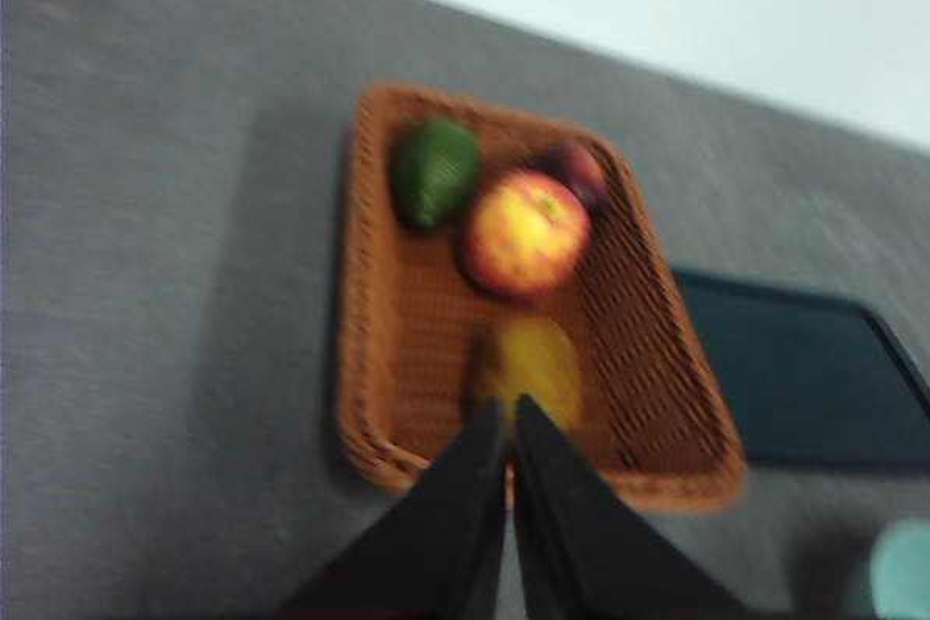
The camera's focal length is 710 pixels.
What is the forward (approach-axis) distance from the jaw tips to the green fruit at x=433, y=164?

That'd be 12.1 in.

What is the forward (approach-axis) distance from the jaw tips to the red-yellow apple at x=527, y=229?

That'd be 10.4 in.

What is the forward (approach-axis) distance from the jaw tips to the wicker basket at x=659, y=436?

That'd be 8.3 in.

Is moving up or moving down in the wrist cam view what aims the gripper at the wicker basket?

Move down in the image.

side-to-side offset of the green fruit at x=433, y=164 from fingertips

1.8 in left, approximately.

